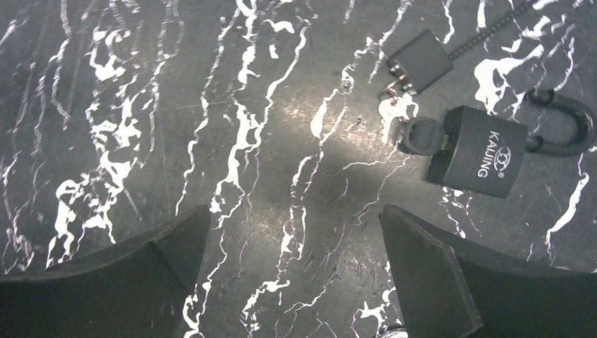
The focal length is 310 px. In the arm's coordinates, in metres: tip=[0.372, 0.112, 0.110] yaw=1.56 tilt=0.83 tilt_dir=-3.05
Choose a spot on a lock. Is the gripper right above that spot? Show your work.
Lock: at (477, 146)
Where the gripper would land: (308, 190)
Offset right in the picture ≈ 0.114 m
Offset up in the picture ≈ 0.033 m
Picture right, in the arm's axes = (cos(yaw), sin(yaw)) = (cos(1.56), sin(1.56)) = (0.011, 1.000)
Picture up, in the arm's axes = (-sin(yaw), cos(yaw)) = (-1.000, 0.011)
Move = offset right × picture right + offset up × picture up = 0.114 × (0.011, 1.000) + 0.033 × (-1.000, 0.011) = (-0.032, 0.114) m
New position = tip + move = (0.372, 0.112) + (-0.032, 0.114) = (0.340, 0.226) m
Length of the move = √((-0.032)² + 0.114²) = 0.118 m
Lined up (within 0.02 m)? 0.118 ≥ 0.02, so no
